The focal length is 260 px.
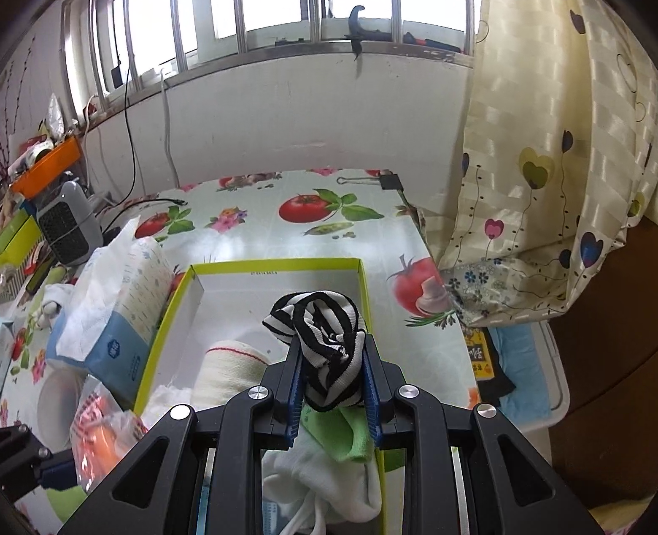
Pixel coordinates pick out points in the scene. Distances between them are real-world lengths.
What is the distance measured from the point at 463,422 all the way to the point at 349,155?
1.612 ft

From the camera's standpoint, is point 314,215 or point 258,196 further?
point 258,196

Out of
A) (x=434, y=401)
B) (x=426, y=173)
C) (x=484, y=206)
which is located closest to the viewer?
(x=434, y=401)

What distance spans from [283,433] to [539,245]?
55.2cm

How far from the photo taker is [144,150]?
46.5 centimetres

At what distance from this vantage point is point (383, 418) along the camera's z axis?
6.9 cm

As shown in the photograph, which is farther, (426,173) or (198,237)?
(426,173)

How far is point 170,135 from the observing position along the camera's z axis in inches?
17.52

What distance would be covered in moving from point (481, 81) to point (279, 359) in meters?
0.490

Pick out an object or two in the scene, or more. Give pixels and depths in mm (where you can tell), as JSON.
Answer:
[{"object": "blue tissue pack", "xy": [117, 315], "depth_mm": 140}, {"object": "black binder clip", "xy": [389, 180], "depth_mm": 369}, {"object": "yellow-rimmed box", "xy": [273, 264], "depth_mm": 207}, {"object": "green cloth", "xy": [344, 433], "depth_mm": 99}, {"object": "balled-up striped sock", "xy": [319, 336], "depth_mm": 104}, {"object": "heart-print curtain", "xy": [555, 163]}]

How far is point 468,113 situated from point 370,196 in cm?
25.3

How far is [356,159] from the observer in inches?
18.86

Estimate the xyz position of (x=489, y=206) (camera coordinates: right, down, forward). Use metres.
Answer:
(0.304, -0.119, 0.418)

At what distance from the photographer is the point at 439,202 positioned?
520mm

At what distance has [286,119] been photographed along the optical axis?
43.1 cm

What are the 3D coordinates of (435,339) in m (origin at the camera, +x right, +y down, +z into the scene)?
(0.080, 0.054, 0.178)

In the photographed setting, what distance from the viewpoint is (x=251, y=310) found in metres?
0.208

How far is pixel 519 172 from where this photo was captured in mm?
340
